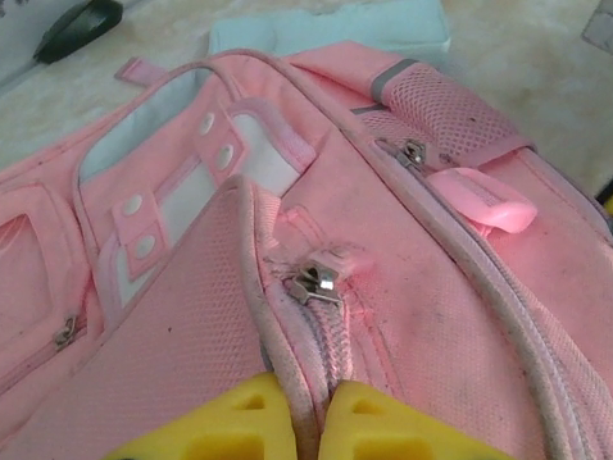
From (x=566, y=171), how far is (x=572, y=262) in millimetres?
211

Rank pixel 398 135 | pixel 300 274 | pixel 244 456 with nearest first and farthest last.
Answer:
pixel 244 456, pixel 300 274, pixel 398 135

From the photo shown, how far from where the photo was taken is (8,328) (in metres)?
0.265

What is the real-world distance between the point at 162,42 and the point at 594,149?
37.2 cm

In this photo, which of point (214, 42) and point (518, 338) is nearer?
point (518, 338)

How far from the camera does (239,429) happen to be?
73 mm

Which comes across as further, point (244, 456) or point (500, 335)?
point (500, 335)

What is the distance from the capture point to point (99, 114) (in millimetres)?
423

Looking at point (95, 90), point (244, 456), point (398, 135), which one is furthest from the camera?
point (95, 90)

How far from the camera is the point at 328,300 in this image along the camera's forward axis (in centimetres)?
10.3

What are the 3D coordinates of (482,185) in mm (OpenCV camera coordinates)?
(62, -16, 177)

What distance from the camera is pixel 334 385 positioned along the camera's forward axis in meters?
0.087

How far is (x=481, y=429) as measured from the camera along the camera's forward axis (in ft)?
0.353

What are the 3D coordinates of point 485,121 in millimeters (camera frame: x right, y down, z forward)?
(70, -43, 198)

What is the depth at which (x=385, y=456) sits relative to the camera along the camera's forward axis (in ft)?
0.241

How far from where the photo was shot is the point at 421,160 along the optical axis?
191mm

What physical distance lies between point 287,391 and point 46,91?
1.488ft

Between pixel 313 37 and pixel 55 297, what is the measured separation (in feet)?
0.913

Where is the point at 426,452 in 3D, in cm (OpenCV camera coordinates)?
(1.6, 3.0, 6.9)

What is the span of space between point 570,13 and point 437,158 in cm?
33.3

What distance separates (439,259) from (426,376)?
0.108ft

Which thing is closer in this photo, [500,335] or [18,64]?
[500,335]

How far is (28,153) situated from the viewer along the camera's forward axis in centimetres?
40.9
